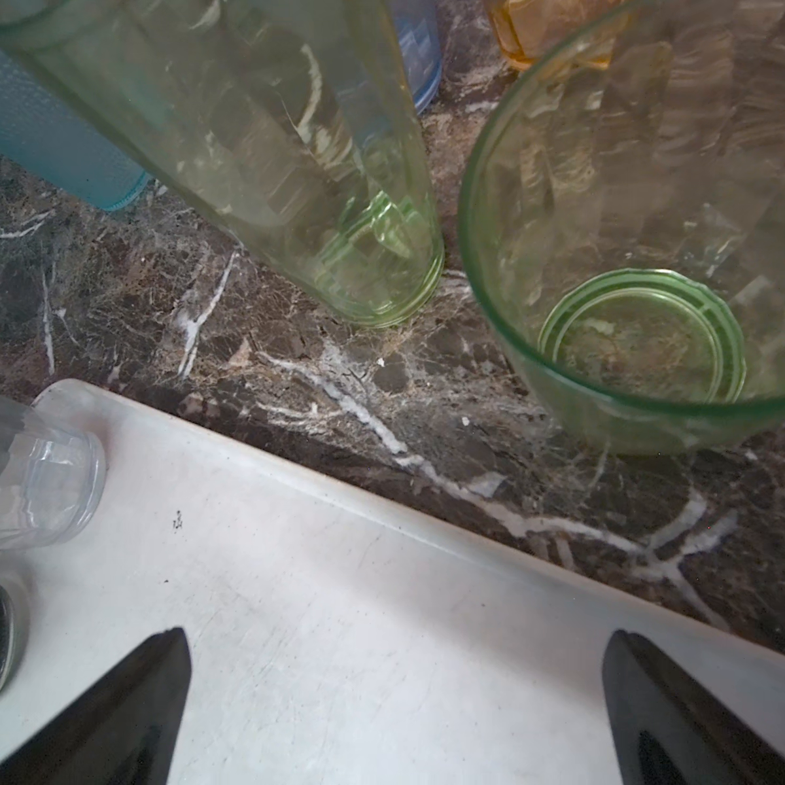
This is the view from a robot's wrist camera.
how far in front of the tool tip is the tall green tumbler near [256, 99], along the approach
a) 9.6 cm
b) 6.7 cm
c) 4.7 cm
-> c
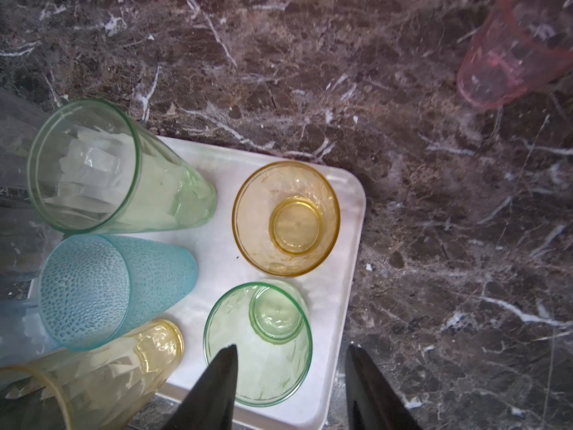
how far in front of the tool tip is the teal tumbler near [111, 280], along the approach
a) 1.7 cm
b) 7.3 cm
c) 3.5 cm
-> b
